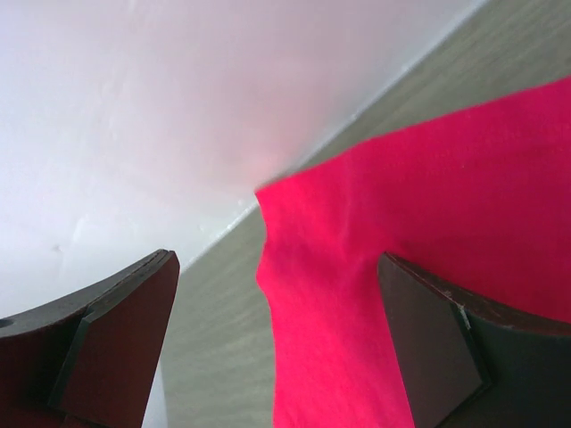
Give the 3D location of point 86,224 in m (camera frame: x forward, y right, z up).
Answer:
(0.212, -0.122, -0.005)

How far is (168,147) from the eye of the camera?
0.164 metres

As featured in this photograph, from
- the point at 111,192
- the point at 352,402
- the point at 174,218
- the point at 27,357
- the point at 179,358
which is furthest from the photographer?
the point at 179,358

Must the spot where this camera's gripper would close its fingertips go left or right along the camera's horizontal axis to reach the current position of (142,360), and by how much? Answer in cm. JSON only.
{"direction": "left", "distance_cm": 4.3}

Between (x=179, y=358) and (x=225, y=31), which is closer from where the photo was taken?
(x=225, y=31)

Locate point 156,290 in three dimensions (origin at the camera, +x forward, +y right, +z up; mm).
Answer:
(123, -46, -26)

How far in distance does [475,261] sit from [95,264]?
0.875 ft

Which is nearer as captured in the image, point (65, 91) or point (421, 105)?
point (65, 91)

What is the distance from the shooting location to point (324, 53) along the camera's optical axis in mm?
136

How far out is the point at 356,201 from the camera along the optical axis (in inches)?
6.22

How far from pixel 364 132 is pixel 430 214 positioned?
0.052 m

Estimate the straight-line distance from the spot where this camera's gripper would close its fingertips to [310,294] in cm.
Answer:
4.4

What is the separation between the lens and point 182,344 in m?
0.328

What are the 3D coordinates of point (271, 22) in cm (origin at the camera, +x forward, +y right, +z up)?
(11.7, -0.5, 6.5)

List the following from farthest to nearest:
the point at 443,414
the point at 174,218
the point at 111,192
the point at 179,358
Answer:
the point at 179,358, the point at 174,218, the point at 111,192, the point at 443,414

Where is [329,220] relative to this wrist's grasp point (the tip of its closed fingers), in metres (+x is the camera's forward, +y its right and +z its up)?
(0.025, 0.025, 0.016)

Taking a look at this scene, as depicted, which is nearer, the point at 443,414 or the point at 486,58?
the point at 443,414

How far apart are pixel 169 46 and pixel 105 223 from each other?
140mm

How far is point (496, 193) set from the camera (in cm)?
11.9

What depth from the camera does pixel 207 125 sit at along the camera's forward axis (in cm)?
15.8

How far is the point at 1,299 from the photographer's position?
0.950 ft

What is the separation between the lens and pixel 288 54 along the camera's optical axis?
132mm

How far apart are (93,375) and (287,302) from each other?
0.125 m

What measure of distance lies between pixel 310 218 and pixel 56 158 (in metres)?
0.120

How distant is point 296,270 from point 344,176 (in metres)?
0.060

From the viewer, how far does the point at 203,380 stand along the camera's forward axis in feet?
0.953

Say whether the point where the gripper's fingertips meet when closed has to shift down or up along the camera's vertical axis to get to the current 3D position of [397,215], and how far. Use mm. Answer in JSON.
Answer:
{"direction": "up", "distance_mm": 18}
